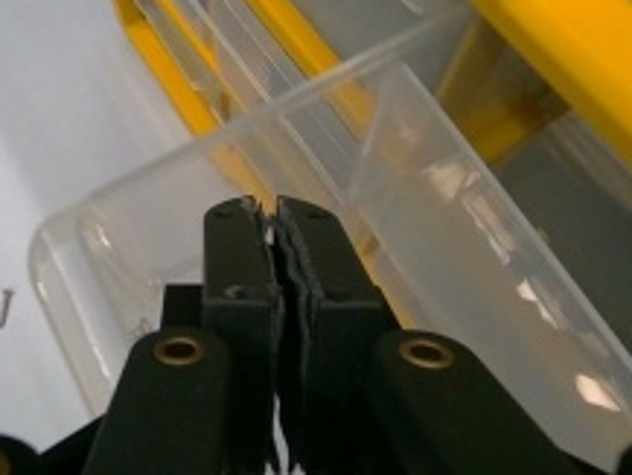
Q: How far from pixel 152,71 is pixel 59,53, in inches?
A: Straight line: 3.3 inches.
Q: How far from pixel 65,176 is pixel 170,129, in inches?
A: Straight line: 3.2 inches.
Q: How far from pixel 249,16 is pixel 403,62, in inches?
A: Straight line: 4.9 inches.
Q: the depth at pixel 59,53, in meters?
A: That's 0.451 meters.
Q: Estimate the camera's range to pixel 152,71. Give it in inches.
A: The camera is 17.0 inches from pixel 152,71.
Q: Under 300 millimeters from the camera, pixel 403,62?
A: yes
